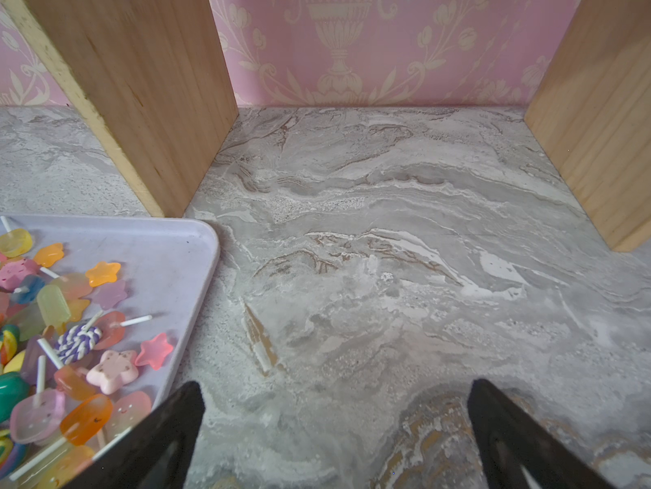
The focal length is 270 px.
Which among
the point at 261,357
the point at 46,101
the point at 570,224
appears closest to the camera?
the point at 261,357

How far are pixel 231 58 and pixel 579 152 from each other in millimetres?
420

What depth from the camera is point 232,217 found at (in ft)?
0.843

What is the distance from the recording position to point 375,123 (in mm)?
346

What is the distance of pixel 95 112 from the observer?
6.71 inches

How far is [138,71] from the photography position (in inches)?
7.80

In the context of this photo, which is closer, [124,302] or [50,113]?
[124,302]

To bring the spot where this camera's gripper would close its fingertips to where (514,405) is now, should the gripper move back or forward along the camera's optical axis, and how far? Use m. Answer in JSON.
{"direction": "back", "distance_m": 0.018}

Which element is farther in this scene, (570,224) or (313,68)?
(313,68)

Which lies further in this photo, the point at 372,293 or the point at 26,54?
the point at 26,54

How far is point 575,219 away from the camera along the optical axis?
0.786ft

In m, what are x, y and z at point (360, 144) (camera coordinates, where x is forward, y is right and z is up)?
(0.321, 0.042, 0.111)

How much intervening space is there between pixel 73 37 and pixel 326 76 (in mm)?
295

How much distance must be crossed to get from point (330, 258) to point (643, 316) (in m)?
0.223

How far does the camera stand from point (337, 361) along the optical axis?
17.7 cm

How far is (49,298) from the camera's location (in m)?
0.194

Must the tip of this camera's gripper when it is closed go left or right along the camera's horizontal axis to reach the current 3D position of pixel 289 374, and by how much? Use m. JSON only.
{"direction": "left", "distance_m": 0.025}

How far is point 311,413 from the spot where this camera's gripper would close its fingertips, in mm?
78

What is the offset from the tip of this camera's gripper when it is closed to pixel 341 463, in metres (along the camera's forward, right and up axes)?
(0.051, 0.006, -0.059)

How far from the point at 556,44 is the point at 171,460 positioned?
0.528 meters

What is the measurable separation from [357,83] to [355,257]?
28.1cm

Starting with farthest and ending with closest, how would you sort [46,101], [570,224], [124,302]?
1. [46,101]
2. [570,224]
3. [124,302]

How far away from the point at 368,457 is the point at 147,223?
0.234 m

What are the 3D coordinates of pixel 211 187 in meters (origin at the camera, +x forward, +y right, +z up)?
(0.283, -0.117, 0.055)

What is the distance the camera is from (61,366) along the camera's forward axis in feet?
0.531

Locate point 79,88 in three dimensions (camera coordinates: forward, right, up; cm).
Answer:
(16.0, -14.2, 8.4)

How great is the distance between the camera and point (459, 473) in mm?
142
